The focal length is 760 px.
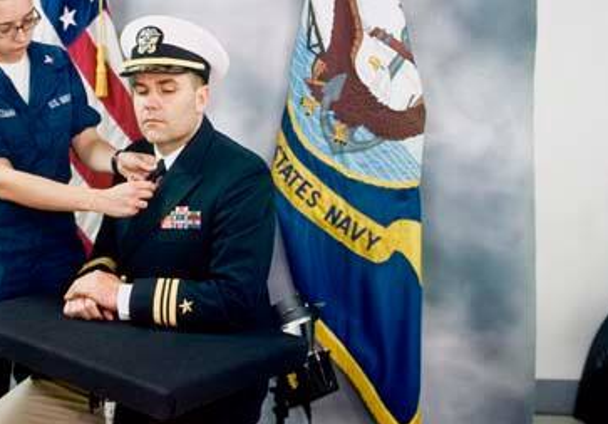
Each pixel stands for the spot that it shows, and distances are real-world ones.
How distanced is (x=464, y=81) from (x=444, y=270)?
0.63 meters

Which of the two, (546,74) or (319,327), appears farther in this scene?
(546,74)

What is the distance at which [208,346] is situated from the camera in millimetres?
1562

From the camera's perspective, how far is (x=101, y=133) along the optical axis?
238 centimetres

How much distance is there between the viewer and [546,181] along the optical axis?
3063 mm

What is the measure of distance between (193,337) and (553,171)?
194cm

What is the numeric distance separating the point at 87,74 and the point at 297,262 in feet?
2.93

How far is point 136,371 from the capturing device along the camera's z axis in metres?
1.41

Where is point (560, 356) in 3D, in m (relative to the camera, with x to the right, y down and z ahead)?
(1.02, 0.57, 3.17)

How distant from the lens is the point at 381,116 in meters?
2.38

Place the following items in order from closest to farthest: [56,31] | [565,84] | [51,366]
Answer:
[51,366] < [56,31] < [565,84]

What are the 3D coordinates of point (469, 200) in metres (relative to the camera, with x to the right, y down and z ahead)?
(0.54, -0.04, 2.54)

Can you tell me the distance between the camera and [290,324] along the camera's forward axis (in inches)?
81.1

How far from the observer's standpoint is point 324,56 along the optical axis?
2.36m

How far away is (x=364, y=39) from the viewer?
7.72 feet

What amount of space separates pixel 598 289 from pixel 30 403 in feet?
7.44

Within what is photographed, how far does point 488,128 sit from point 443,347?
74cm

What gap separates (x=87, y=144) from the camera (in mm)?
2259

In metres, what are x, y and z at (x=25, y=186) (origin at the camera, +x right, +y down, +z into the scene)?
(-0.76, -0.07, 2.04)

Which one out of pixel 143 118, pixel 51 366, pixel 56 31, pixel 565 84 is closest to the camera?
pixel 51 366

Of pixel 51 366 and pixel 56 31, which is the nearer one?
pixel 51 366

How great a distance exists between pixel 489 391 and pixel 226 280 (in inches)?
51.3

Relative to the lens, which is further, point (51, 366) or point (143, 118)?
point (143, 118)
